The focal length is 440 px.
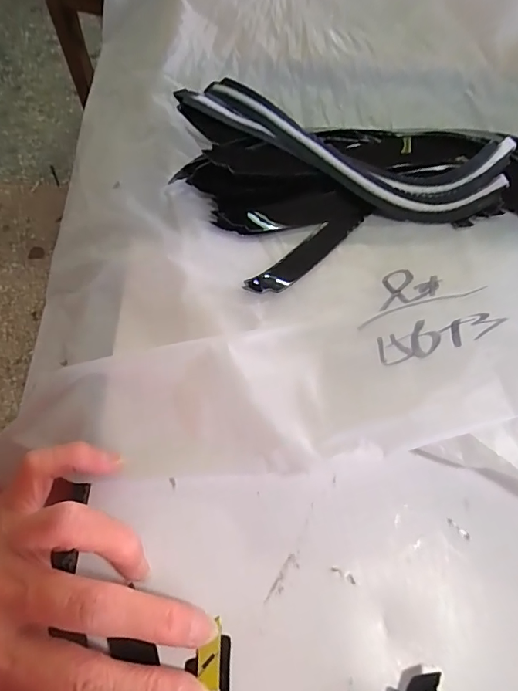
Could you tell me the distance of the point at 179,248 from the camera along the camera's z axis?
25.3 cm

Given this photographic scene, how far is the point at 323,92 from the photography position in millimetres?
327

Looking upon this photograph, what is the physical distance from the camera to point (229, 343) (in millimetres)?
215

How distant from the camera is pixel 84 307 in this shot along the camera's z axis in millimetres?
258

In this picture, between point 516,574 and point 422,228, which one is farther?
point 422,228

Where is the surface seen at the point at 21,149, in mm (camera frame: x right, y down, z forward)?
(-768, -633, 1444)

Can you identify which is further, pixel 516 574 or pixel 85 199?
pixel 85 199

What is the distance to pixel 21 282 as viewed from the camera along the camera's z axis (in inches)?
46.40

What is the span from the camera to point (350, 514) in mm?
205

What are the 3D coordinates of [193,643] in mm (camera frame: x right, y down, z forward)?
(-26, 120, 175)

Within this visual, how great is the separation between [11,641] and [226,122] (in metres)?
0.288

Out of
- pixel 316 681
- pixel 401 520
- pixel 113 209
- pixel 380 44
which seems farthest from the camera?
pixel 380 44

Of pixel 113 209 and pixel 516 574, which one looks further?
pixel 113 209

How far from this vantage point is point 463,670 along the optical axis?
0.585 ft

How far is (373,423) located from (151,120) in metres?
0.244

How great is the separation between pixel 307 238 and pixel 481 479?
16.4 cm

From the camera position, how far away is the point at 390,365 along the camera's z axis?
205 mm

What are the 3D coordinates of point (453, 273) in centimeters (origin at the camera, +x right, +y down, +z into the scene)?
(11.2, -4.1, 25.5)

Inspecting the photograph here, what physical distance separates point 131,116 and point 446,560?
332 mm

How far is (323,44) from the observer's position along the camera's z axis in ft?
1.126

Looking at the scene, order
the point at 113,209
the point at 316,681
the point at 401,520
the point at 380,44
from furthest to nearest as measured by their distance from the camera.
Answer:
the point at 380,44 → the point at 113,209 → the point at 401,520 → the point at 316,681

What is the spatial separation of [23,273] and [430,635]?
1.273 meters

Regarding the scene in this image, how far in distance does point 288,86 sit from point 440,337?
0.238 meters
